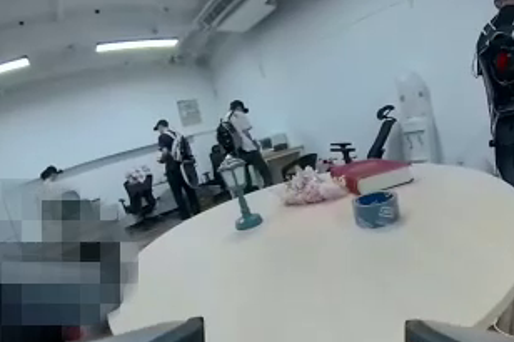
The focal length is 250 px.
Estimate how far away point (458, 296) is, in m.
0.24
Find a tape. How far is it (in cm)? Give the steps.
Location: (377, 209)
Edges: (354, 213), (398, 207)
Size in the image = sqrt((398 - 354)**2 + (213 - 207)**2) = 44 px
Real size ~ 8.7 cm
Depth = focal length * real size / size in the image = 250 * 8.7 / 44 = 49.4 cm
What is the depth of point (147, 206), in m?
4.15
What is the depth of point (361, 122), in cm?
316.6
